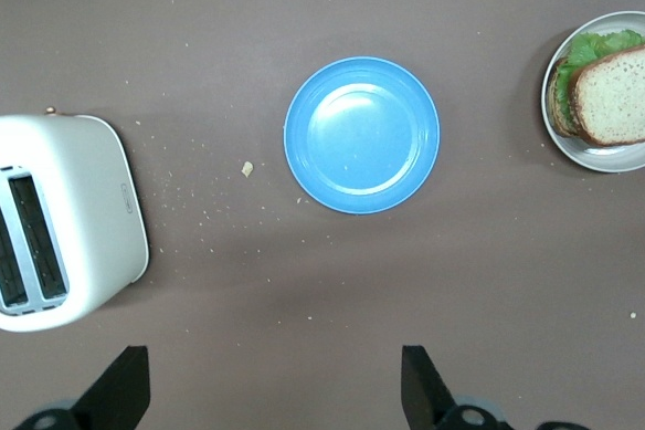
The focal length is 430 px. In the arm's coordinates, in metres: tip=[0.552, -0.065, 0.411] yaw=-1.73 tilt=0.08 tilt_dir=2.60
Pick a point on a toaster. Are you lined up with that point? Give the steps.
Toaster: at (43, 212)
Spot straight below the gripper: (305, 191)
Error right in the image ≈ -0.256 m
Error up in the image ≈ 0.005 m, ignoring height (the point only appears below the landing spot because of the viewpoint)
Image right, in the arm's axes = (cos(yaw), sin(yaw)) = (cos(-1.73), sin(-1.73)) = (-0.159, -0.987)
Image up, in the arm's axes = (-sin(yaw), cos(yaw)) = (0.987, -0.159)
Move = error right · image right + error up · image up = -0.256 · (-0.159, -0.987) + 0.005 · (0.987, -0.159) = (0.046, 0.252) m
Goal = tip + move = (0.552, -0.065) + (0.046, 0.252) = (0.598, 0.187) m
Distance to move = √(0.046² + 0.252²) = 0.256 m
Lined up (within 0.02 m)? 0.256 ≥ 0.02, so no
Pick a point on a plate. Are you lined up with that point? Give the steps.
Plate: at (362, 127)
Spot straight below the gripper: (305, 191)
Error right in the image ≈ 0.077 m
Error up in the image ≈ 0.081 m
Image right, in the arm's axes = (cos(yaw), sin(yaw)) = (cos(-1.73), sin(-1.73)) = (-0.159, -0.987)
Image up, in the arm's axes = (-sin(yaw), cos(yaw)) = (0.987, -0.159)
Move = error right · image right + error up · image up = 0.077 · (-0.159, -0.987) + 0.081 · (0.987, -0.159) = (0.068, -0.089) m
Goal = tip + move = (0.552, -0.065) + (0.068, -0.089) = (0.620, -0.154) m
Distance to move = √(0.068² + (-0.089)²) = 0.112 m
Lined up (within 0.02 m)? 0.112 ≥ 0.02, so no
